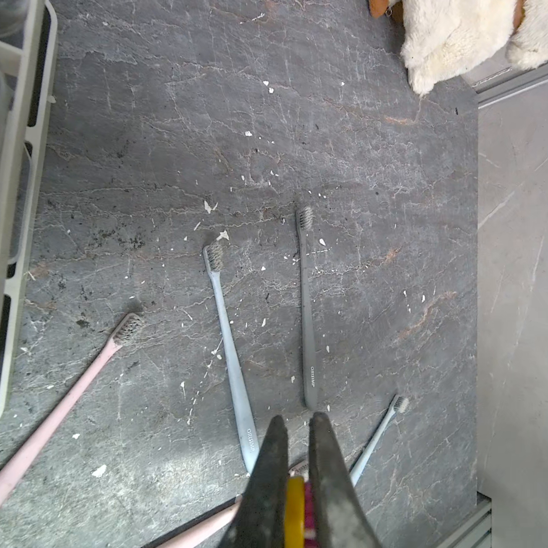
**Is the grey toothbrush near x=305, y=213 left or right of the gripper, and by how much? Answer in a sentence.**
Compared with the fingertips, the grey toothbrush near x=305, y=213 sits off to the side by 5 mm to the right.

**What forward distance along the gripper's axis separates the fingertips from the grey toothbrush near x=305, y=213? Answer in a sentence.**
Depth-wise, along the approach, the grey toothbrush near x=305, y=213 lies in front of the fingers by 219 mm.

